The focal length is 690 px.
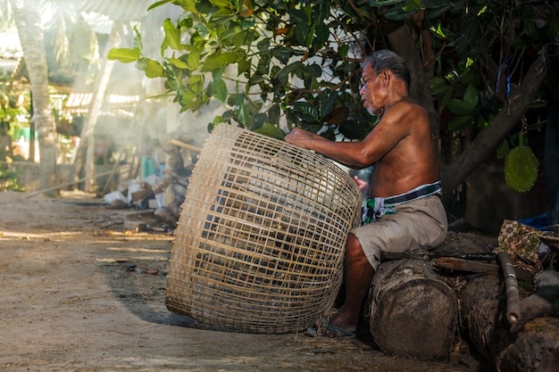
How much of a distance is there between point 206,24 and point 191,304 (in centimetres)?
180

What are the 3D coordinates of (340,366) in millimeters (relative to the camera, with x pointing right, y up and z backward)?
(266, -783, -3002)

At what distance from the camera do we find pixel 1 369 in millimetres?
2758

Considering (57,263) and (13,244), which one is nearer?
(57,263)

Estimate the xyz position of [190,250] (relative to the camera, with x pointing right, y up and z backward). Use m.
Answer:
(-0.41, -0.29, -3.15)

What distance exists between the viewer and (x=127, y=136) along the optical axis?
49.3ft

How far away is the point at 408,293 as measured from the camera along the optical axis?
3068 mm

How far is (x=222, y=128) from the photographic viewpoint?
134 inches

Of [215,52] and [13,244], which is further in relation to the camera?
[13,244]

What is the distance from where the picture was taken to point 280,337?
11.5ft

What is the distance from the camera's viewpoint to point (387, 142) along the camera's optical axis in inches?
141

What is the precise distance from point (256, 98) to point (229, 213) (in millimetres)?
6350

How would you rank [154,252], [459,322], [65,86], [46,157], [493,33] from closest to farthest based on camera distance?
[459,322] → [493,33] → [154,252] → [46,157] → [65,86]

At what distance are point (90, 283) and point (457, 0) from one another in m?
3.00

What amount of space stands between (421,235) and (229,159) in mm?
1120

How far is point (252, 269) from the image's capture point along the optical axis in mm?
3264

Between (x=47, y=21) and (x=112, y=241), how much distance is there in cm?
1283

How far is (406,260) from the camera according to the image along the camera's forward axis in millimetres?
3314

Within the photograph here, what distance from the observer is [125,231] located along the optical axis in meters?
8.12

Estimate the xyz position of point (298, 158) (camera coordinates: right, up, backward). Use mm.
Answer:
(94, 136, -3400)

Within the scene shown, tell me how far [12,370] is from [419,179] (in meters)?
2.18

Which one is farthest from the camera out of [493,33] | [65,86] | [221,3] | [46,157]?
[65,86]

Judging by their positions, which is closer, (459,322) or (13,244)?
(459,322)
